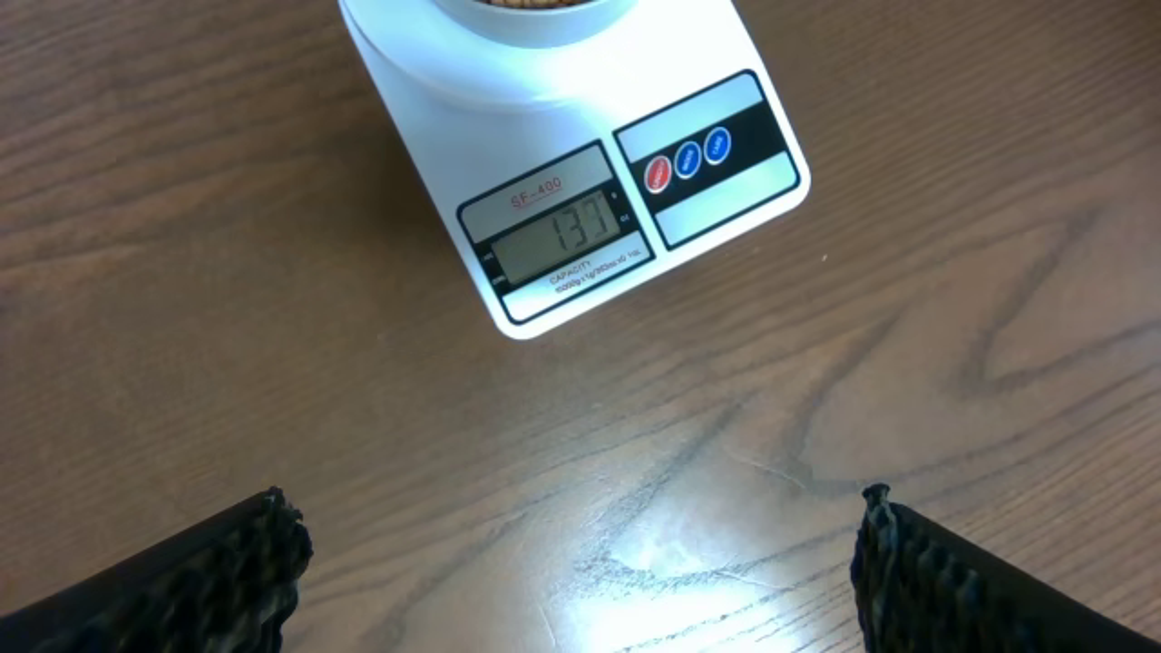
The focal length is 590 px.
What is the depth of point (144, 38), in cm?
26.0
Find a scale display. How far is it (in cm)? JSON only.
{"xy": [577, 225], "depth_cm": 24.8}
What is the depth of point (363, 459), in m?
0.256
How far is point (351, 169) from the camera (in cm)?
26.2
